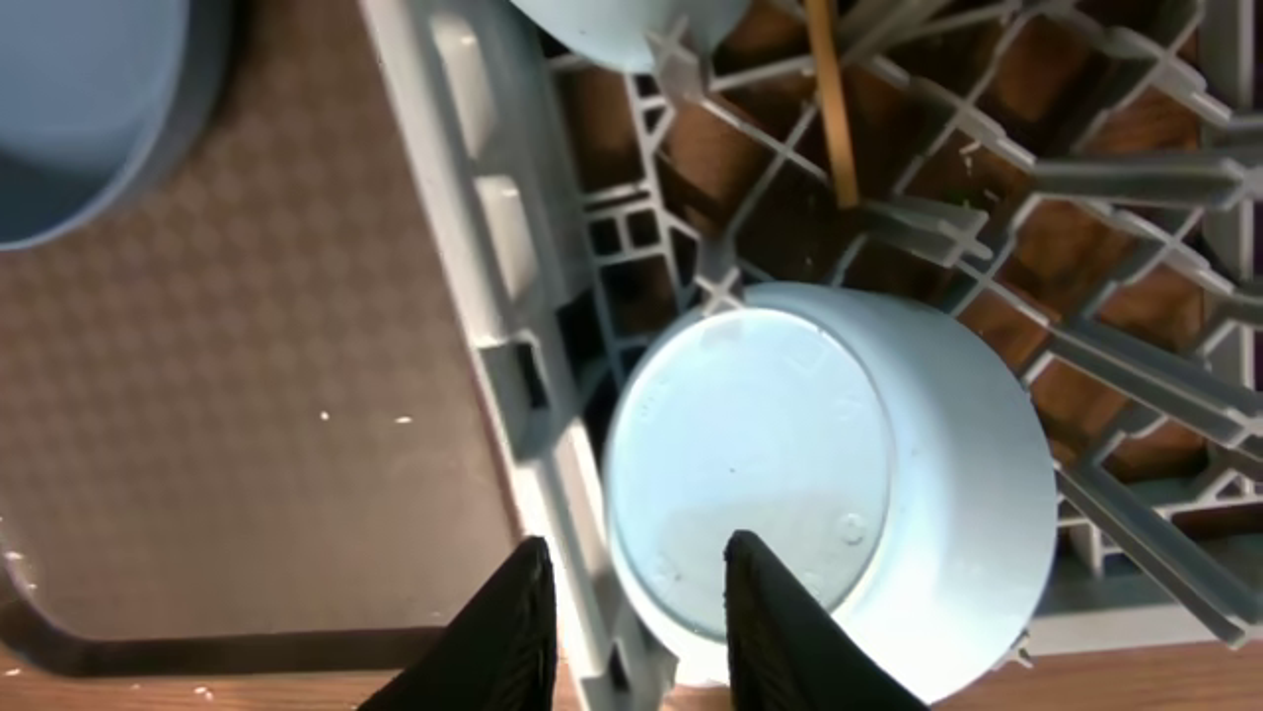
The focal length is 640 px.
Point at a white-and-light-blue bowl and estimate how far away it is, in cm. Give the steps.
Location: (792, 474)
Edges: (607, 465), (1054, 511)
Size in the image = sqrt((1054 - 607)**2 + (511 - 465)**2) = 449 px
Real size ~ 10.6 cm
Depth = focal length * real size / size in the image = 640 * 10.6 / 449 = 15.1 cm
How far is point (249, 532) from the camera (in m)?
0.29
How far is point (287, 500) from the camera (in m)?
0.29
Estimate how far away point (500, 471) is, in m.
0.27
